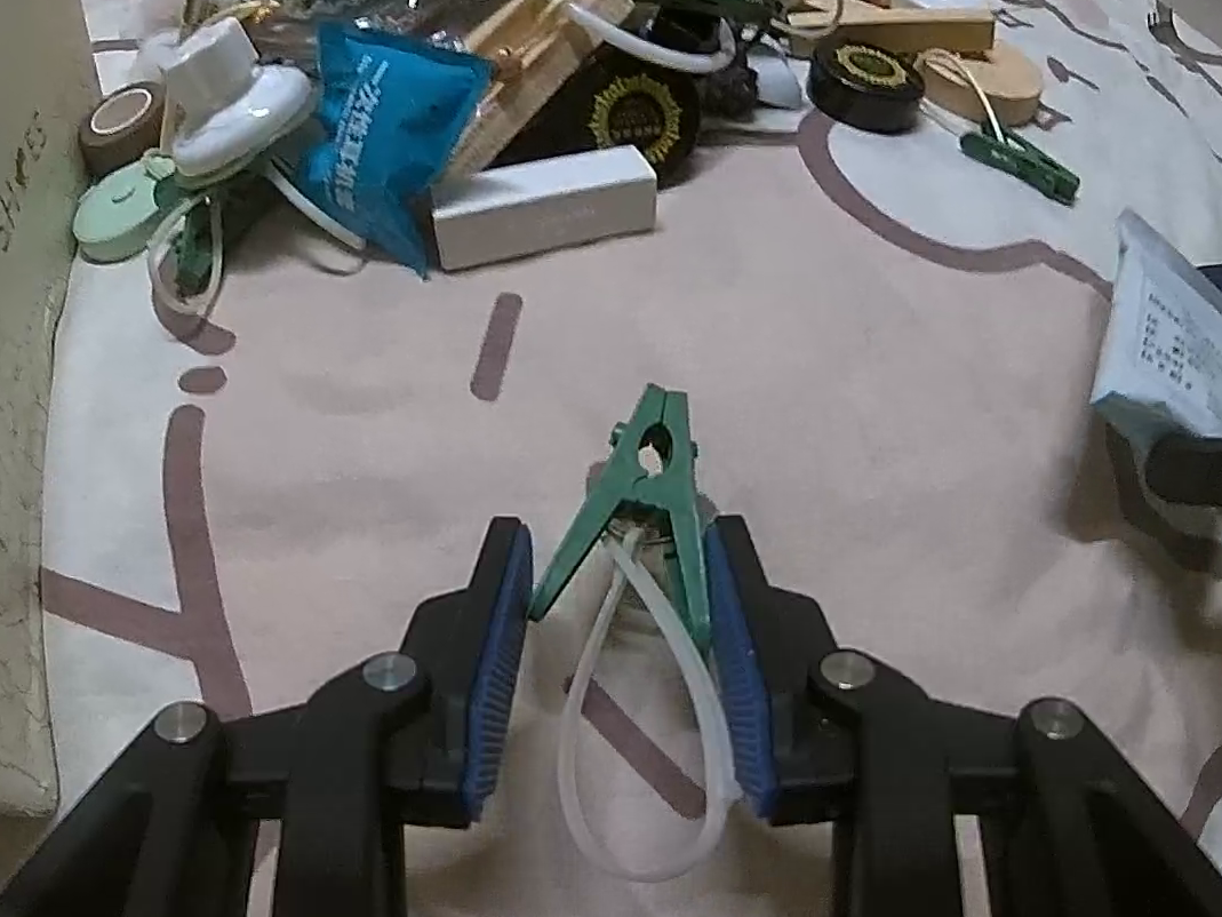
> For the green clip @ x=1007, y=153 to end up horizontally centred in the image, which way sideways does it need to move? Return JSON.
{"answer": "left"}
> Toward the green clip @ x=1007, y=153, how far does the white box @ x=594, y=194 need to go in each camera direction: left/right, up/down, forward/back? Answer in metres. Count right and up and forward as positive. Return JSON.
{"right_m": 0.150, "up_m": 0.032, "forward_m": 0.036}
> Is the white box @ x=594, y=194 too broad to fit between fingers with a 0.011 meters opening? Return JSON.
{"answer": true}
